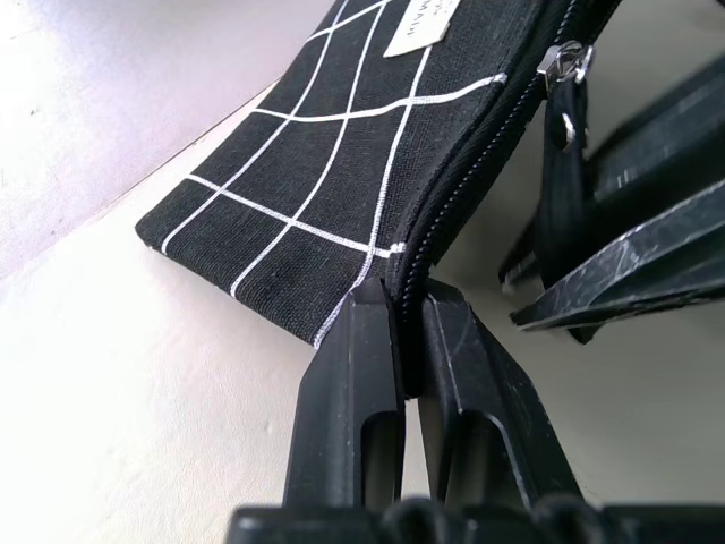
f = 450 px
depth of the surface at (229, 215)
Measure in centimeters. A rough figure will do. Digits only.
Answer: 15
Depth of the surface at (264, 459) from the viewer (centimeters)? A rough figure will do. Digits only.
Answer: 13
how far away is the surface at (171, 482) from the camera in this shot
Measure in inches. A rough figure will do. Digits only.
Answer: 5
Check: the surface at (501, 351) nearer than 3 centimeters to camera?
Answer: no
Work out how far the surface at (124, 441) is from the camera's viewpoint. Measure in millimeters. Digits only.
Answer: 139
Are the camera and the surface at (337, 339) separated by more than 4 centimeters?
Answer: yes
